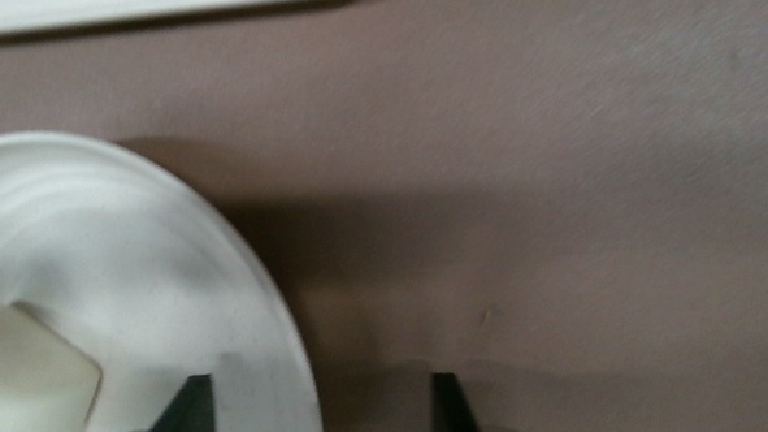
Prompt: Tell me which way, left or right, the TCP should go for the point at column 14, row 384.
Response: Left

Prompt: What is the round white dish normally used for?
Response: Holding or serving food

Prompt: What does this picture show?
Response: A blurry close view of a brownish surface with part of a round white plate holding a pale, angular item, the edge of something white at the top left, and two dark gripper tips at the bottom.

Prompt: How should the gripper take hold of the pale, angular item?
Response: Close gently on its sides, in case it is soft.

